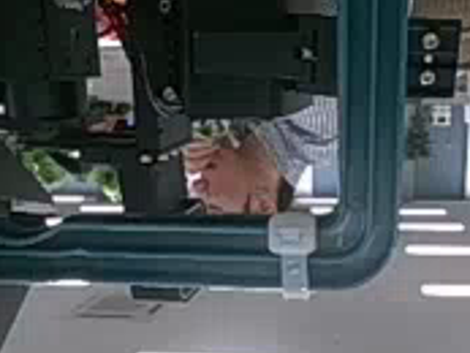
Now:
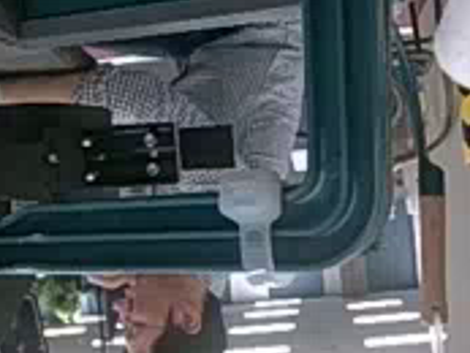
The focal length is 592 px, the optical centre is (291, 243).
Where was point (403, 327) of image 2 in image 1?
[447, 237]
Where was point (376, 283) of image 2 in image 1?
[421, 191]
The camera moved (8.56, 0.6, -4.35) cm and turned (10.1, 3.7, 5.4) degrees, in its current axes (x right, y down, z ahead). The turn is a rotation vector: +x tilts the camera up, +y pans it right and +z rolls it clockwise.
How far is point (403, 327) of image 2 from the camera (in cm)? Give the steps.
In image 1: (447, 237)
Lens distortion: small
Without the rotation = (447, 237) rotated by (-10.1, -3.7, -5.4) degrees = (412, 329)
Shift in x = 412 - 403 = 9 px, too small to triangulate
Depth ≈ 481.1 cm
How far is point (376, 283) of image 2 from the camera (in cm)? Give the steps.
In image 1: (421, 191)
Lens distortion: small
Without the rotation = (421, 191) rotated by (-10.1, -3.7, -5.4) degrees = (381, 285)
Shift in x = 381 - 376 = 5 px, too small to triangulate
Depth ≈ 502.9 cm
